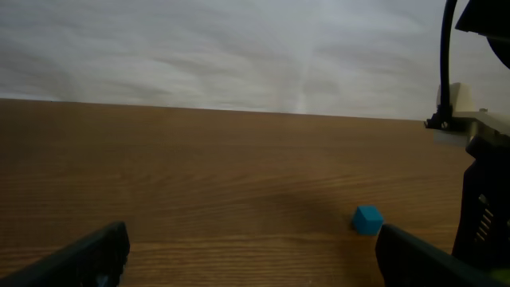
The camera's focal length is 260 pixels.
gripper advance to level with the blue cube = 19.1 cm
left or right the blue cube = right
